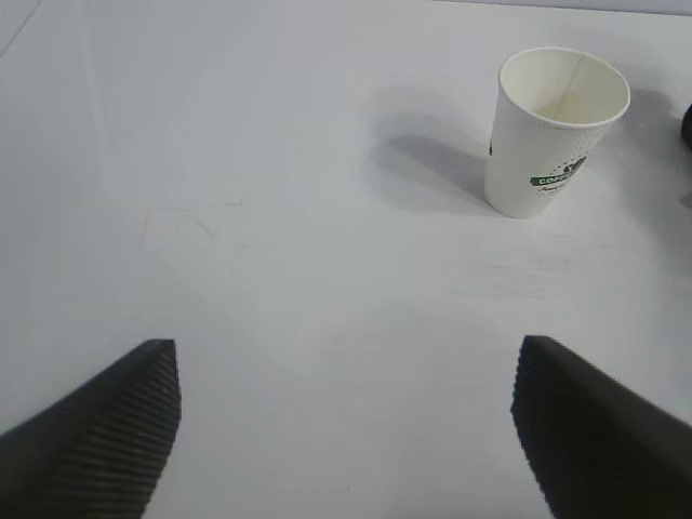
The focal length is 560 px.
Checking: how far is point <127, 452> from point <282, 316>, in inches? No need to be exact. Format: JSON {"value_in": 12}
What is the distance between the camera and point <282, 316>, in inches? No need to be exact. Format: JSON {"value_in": 15}
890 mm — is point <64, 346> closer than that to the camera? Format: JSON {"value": true}
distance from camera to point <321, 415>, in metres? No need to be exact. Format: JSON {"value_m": 0.35}
